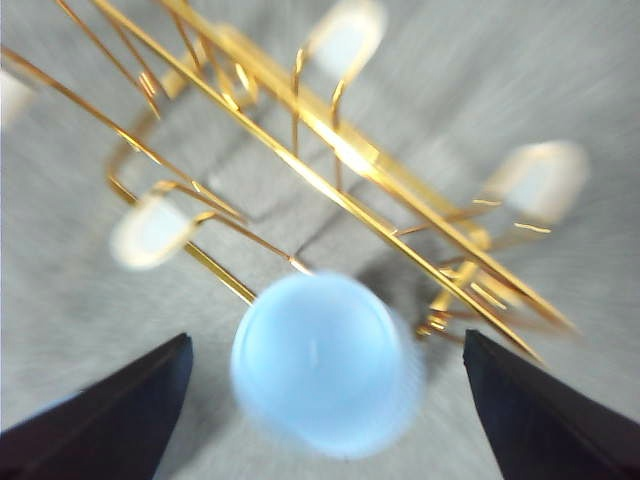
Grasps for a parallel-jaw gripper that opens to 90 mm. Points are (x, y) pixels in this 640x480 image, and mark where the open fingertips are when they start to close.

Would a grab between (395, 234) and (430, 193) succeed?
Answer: Yes

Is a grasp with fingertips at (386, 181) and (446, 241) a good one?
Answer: No

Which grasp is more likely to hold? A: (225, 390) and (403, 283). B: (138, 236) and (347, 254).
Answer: A

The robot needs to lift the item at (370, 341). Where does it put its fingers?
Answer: [[223, 318], [427, 380]]

